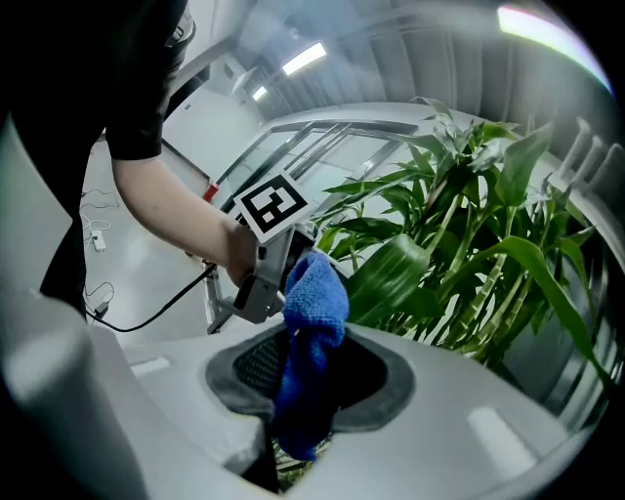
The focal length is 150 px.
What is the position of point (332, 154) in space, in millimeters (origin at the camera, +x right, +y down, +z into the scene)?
(204, -1039, 1461)

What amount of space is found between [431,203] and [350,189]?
0.642 ft

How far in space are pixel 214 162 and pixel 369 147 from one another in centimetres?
479.0

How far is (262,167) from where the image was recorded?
2.164 meters

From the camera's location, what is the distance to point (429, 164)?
0.910 ft

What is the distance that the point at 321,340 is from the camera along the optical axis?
0.252ft

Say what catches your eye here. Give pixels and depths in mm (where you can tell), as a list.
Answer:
- long green leaves [459, 234]
- cloth [311, 336]: 77 mm

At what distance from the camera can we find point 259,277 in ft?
0.430

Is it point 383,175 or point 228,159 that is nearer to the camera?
point 383,175

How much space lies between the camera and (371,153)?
1.160 m

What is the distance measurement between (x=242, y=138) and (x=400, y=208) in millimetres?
5376

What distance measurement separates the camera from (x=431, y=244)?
0.615ft

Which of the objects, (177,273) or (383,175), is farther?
(177,273)

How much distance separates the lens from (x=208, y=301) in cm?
150.3

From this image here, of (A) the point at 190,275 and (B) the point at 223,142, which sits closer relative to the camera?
(A) the point at 190,275

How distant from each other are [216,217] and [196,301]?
1.856m

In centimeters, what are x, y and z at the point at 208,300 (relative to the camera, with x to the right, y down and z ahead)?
(-127.7, 62.4, 151.3)

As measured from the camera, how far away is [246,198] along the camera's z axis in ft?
0.456
